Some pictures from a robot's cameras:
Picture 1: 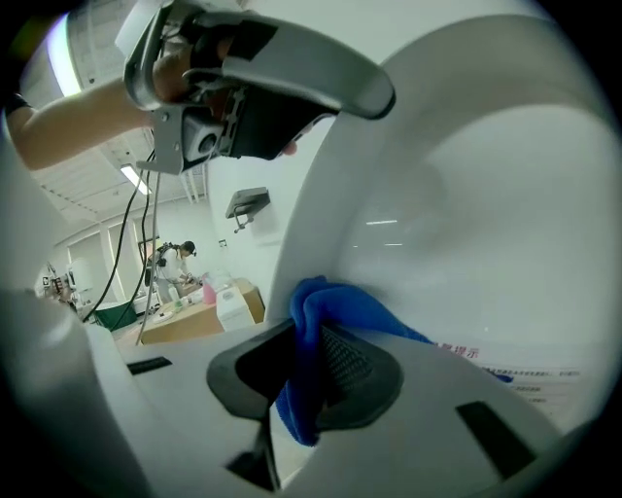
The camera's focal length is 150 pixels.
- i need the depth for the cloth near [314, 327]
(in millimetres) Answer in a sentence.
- It's 91 millimetres away.
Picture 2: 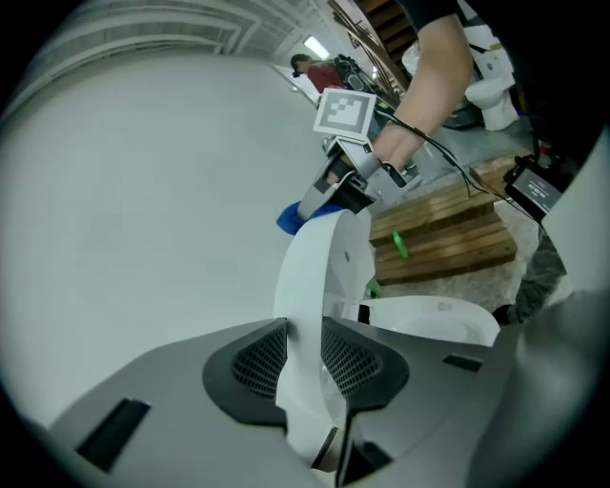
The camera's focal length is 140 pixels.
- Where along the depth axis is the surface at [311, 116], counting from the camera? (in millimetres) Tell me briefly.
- About 1270 millimetres.
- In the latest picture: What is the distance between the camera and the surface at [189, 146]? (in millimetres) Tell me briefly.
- About 435 millimetres.
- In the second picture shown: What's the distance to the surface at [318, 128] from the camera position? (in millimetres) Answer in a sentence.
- It's roughly 148 millimetres from the lens.
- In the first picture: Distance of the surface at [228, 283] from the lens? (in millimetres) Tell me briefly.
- Around 1064 millimetres.
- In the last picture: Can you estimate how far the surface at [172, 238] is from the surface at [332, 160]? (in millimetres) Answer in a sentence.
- I'd say 490 millimetres.
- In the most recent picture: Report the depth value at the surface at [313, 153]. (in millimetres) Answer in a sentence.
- That's 1018 millimetres.
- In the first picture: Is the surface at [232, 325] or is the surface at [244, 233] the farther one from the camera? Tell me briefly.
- Farther: the surface at [244, 233]
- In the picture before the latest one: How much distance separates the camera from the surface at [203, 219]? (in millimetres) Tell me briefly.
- Somewhere near 3562 millimetres.
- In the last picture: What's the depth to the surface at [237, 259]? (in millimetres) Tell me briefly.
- Roughly 478 millimetres from the viewpoint.
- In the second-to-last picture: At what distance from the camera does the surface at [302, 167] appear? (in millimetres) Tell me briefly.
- Approximately 278 millimetres.
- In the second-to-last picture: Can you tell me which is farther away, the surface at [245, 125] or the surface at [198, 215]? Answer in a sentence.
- The surface at [198, 215] is the more distant one.
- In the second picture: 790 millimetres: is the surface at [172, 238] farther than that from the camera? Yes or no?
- No
